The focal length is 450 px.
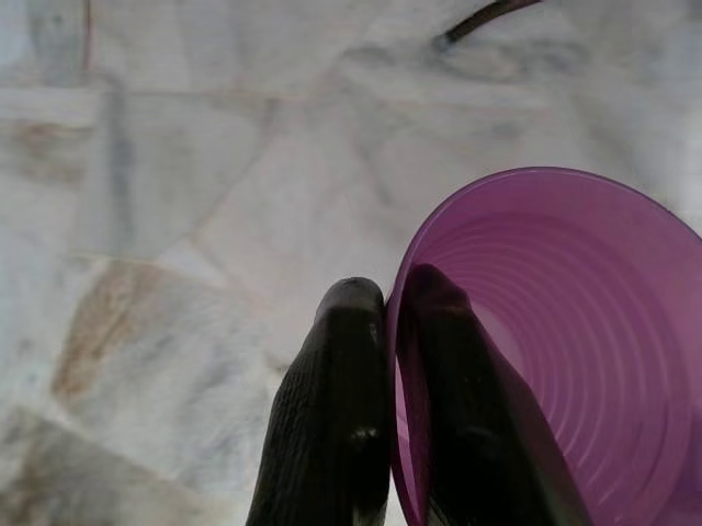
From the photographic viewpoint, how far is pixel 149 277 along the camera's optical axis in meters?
0.822

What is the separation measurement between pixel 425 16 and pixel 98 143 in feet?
2.182

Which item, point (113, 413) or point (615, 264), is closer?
point (615, 264)

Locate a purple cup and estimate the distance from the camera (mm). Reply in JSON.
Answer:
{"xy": [548, 341], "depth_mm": 134}

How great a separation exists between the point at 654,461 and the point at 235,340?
72.7 centimetres

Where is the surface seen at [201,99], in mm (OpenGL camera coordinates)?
(-291, 311, -839)

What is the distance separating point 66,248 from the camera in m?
0.858

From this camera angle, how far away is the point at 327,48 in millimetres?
816

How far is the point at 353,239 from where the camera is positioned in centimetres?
76.6

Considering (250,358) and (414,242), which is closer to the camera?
(414,242)

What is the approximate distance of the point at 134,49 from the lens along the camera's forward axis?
0.873m

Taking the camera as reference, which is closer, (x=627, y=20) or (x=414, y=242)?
(x=414, y=242)

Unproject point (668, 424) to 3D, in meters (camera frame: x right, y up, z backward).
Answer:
(0.077, -0.039, -0.109)

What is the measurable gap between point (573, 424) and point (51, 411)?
3.210 feet

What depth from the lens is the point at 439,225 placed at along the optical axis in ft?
0.339

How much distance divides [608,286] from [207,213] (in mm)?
779

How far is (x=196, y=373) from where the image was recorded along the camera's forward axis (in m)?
0.779

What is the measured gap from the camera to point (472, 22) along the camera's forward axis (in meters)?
0.730
